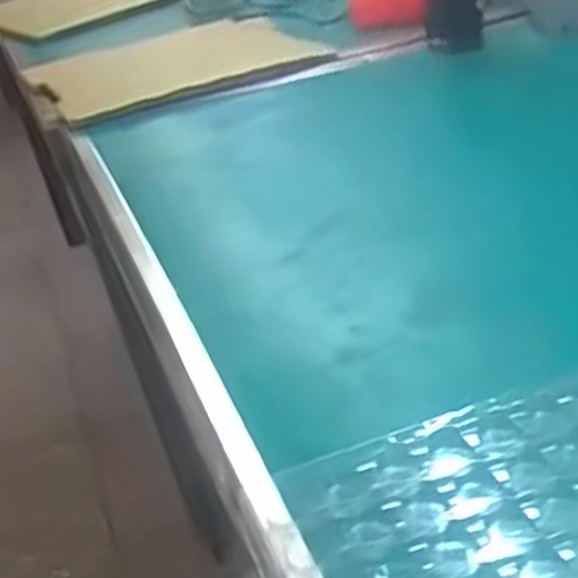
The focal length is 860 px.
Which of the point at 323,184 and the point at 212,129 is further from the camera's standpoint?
the point at 212,129

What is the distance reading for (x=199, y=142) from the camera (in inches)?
38.65

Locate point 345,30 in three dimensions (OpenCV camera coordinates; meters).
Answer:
(0.084, -0.349, 1.278)

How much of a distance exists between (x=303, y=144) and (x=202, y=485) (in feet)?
2.353

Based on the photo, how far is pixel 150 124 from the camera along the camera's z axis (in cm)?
102.9

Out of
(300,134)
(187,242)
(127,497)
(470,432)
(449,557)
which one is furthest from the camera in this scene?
(127,497)

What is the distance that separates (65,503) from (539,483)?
1218 mm

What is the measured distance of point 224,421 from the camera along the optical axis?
630mm

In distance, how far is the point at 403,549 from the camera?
1.425 feet

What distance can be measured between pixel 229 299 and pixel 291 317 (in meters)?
0.067

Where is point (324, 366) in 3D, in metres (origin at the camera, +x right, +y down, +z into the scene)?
(0.025, 0.054, 0.594)

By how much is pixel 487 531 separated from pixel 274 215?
45.5 centimetres

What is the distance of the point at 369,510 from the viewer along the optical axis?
0.460 m

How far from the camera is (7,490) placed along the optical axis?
1567 millimetres

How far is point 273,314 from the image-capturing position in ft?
2.214

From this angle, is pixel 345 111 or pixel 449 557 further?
pixel 345 111

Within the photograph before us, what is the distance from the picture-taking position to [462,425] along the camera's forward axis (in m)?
0.504

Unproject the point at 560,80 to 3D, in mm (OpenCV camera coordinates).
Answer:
(355, -267, 1154)

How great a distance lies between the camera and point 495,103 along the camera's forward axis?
1.110 m

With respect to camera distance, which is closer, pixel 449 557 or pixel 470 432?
pixel 449 557

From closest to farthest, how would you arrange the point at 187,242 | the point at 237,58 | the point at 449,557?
the point at 449,557, the point at 187,242, the point at 237,58

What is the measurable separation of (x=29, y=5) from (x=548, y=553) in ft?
3.962

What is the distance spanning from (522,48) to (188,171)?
51.8cm
